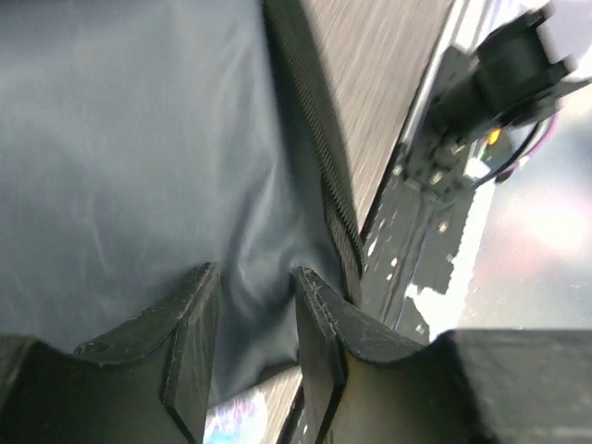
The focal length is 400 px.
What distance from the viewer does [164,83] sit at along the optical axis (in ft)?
0.483

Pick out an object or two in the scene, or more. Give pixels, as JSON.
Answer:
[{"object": "zipper", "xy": [314, 120]}]

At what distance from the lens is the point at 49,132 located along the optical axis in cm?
13.7

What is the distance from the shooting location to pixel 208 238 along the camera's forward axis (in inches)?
5.95

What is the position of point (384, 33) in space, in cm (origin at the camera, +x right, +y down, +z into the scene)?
(10.5, -22.6, 48.8)

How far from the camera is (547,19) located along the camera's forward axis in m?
0.344

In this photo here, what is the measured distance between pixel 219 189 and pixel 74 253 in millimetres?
59

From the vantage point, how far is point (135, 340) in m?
0.072

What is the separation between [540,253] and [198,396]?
20.38 inches

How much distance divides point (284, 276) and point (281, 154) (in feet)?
0.161

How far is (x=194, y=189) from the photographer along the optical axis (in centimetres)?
15.1

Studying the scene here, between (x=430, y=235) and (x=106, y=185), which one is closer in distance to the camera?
(x=106, y=185)

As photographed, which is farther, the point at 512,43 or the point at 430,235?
the point at 430,235

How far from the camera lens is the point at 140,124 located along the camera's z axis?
0.480 feet

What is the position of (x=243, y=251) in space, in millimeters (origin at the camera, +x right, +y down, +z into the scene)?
(-21, 11, 154)

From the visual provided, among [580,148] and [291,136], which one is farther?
[580,148]

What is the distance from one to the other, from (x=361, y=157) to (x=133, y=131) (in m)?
0.321

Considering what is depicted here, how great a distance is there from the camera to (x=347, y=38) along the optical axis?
1.525 feet
